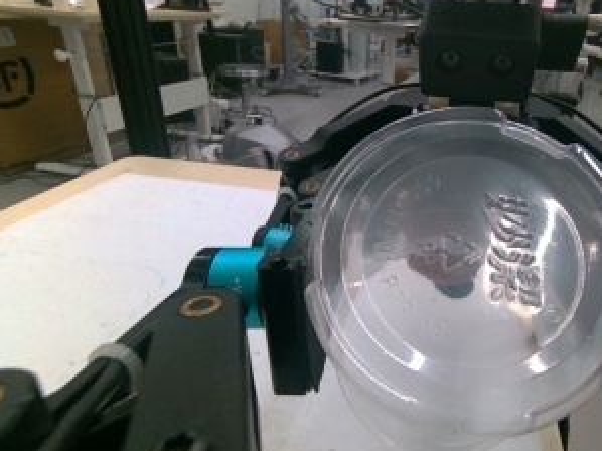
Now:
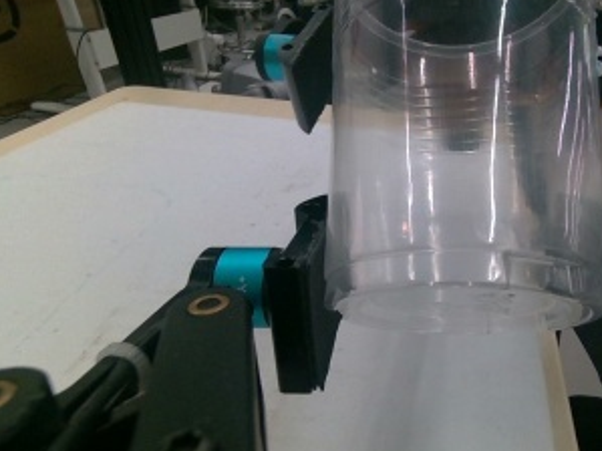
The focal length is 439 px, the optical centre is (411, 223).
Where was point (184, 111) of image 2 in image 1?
[185, 183]
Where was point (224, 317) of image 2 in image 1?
on the gripper
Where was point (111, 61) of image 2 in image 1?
[118, 125]
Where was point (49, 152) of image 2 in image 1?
[47, 226]
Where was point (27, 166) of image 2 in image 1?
[23, 241]
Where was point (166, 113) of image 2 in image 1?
[167, 185]
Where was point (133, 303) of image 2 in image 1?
hidden
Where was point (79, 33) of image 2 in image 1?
[90, 99]
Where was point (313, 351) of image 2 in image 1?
on the gripper
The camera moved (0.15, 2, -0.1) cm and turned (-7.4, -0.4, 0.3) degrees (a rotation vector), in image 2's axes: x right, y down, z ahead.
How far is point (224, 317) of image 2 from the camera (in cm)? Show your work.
Same point in image 1: it moves with the camera, so can't triangulate
Depth by eye ≈ 6.8 cm
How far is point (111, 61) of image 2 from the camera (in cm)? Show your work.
Same point in image 1: (118, 125)
Lens distortion: small
Corrected for the turn = (118, 125) rotated by (7.4, 0.4, -0.3) degrees = (111, 66)
Shift in y = 66 − 61 = 5 px, too small to triangulate
Depth by eye ≈ 187.1 cm
